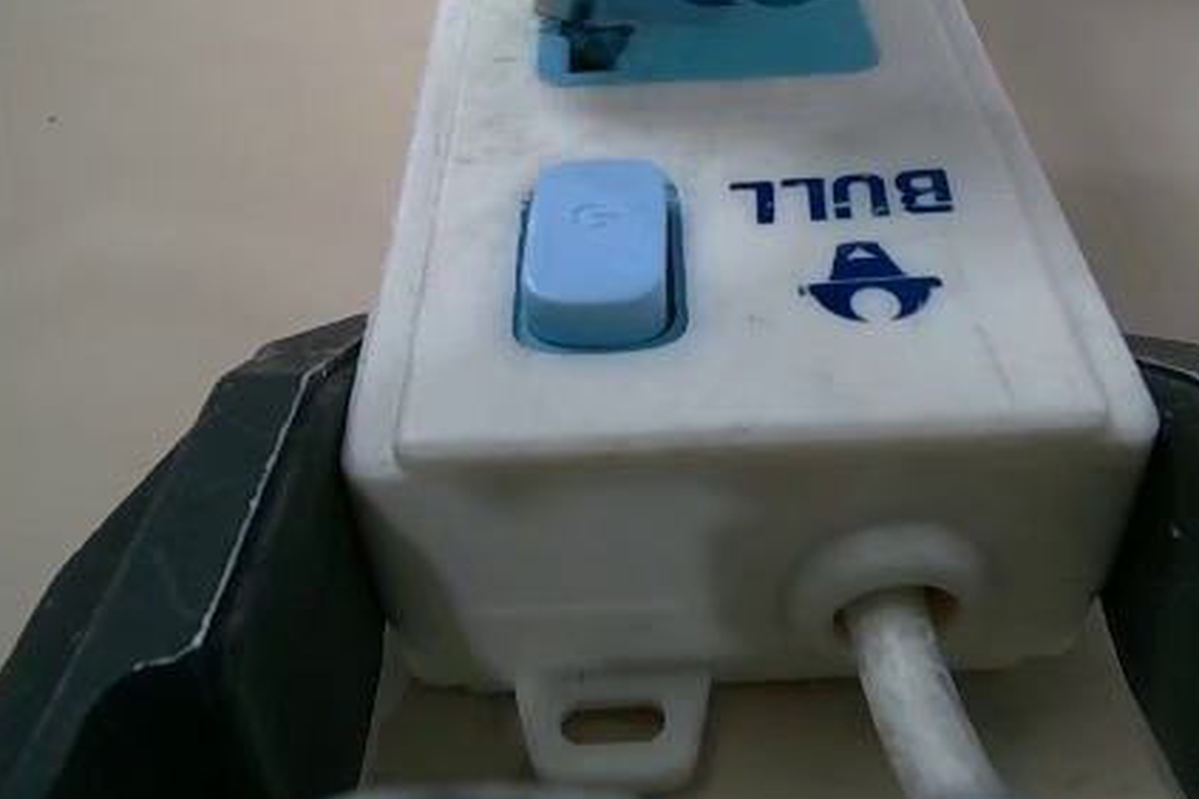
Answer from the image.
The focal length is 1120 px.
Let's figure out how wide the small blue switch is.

0.010 meters

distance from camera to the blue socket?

0.107 meters

